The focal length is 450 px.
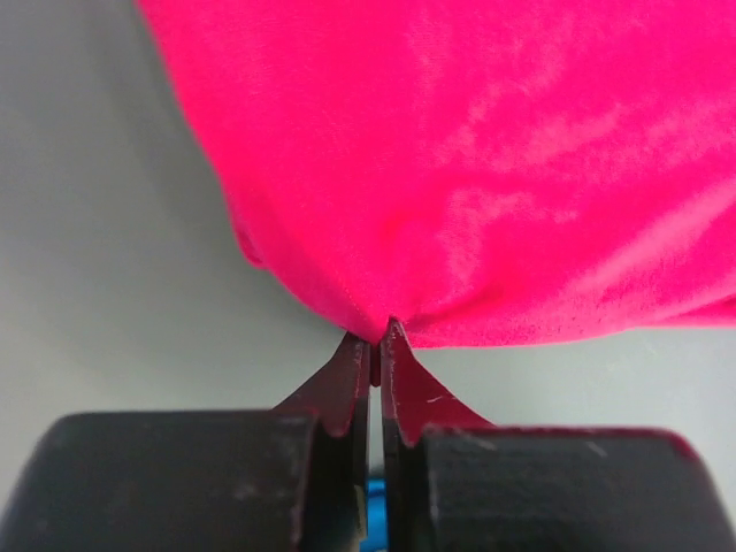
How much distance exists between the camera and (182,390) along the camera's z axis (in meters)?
0.158

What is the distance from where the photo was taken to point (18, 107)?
10.8 centimetres

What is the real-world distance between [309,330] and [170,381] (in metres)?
0.053

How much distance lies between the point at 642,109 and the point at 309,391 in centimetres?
11.4

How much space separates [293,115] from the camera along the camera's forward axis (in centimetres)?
11.7

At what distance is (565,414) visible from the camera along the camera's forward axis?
18.3 cm

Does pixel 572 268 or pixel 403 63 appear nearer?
pixel 403 63

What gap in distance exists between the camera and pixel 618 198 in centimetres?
13.1

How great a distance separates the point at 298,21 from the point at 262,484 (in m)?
0.107

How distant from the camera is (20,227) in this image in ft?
0.404

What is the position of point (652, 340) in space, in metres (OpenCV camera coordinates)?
(0.105, 0.024, 0.167)

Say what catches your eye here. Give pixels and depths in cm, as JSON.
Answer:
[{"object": "cloth", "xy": [460, 173], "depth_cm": 12.6}]

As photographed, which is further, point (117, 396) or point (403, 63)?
point (117, 396)

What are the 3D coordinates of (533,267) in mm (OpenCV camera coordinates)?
(48, -3, 137)

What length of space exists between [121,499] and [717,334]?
20.2cm

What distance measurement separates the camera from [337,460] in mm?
46

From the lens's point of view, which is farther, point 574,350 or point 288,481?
point 574,350

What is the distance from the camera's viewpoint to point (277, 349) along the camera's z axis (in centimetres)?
15.3
